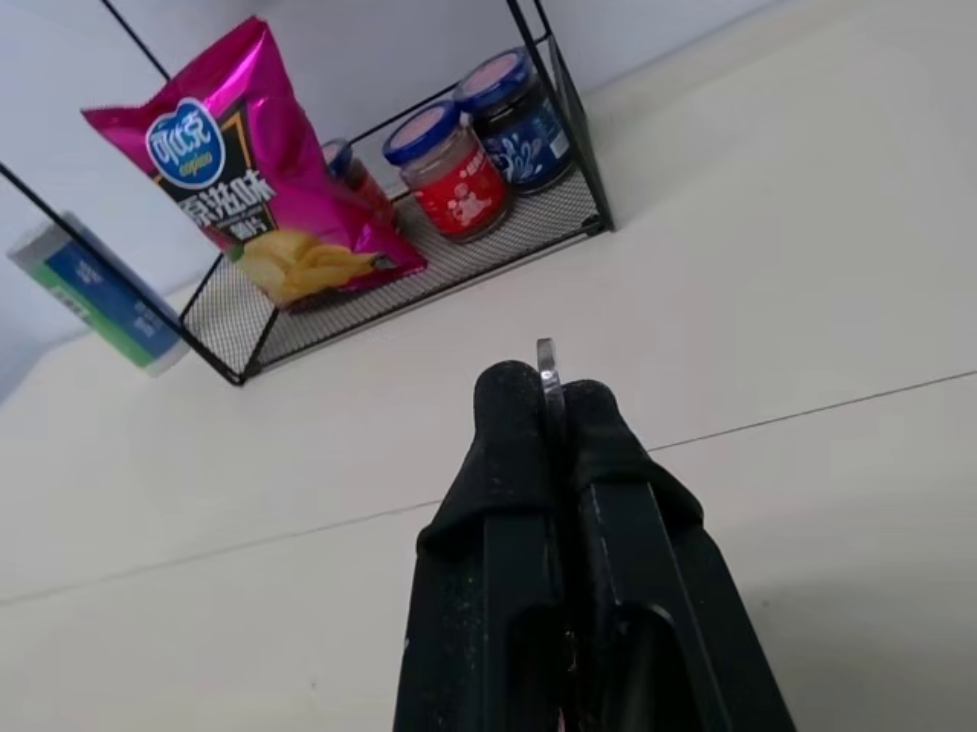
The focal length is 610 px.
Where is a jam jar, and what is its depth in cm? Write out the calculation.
Pixel: (443, 160)
Endpoints: (411, 118), (488, 228)
Span in pixels = sqrt((488 - 411)^2 + (228 - 118)^2) = 134 px
Physical span ≈ 9.1 cm
Depth = focal length * physical span / span in pixels = 610 * 9.1 / 134 = 41.4 cm
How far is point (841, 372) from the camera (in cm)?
22.4
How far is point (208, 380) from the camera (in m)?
0.493
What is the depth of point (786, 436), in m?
0.217
